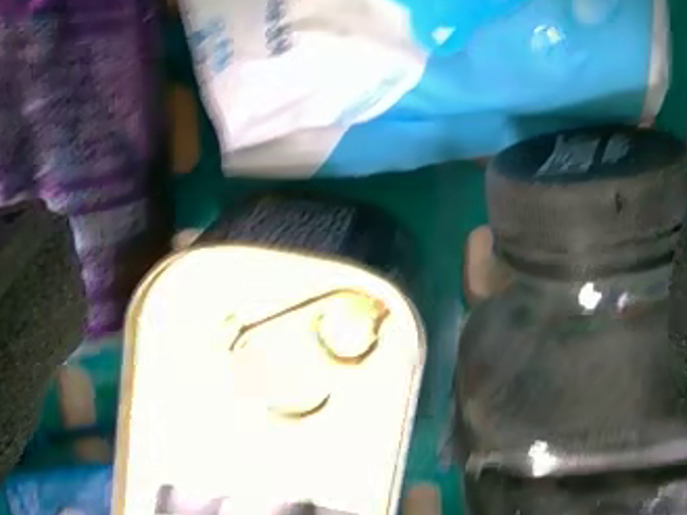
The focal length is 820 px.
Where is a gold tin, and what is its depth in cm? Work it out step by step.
Position in the image: (274, 361)
Endpoints: (118, 447), (401, 469)
Span in pixels = √((401 − 118)² + (469 − 447)²) = 284 px
Physical span ≈ 5.9 cm
Depth = focal length × physical span ÷ span in pixels = 820 × 5.9 ÷ 284 = 17.0 cm
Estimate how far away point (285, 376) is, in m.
0.164
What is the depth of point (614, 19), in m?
0.154
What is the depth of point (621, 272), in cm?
15.3
